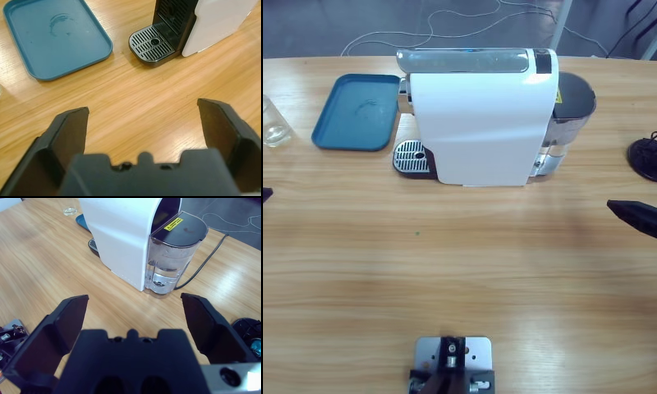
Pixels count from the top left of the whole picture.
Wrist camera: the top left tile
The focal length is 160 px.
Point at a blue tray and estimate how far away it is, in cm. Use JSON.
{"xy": [56, 31], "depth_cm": 34.1}
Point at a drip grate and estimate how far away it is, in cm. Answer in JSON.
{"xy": [152, 45], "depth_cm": 32.8}
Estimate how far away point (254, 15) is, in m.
0.434
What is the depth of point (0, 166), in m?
0.247
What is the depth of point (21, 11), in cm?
34.9
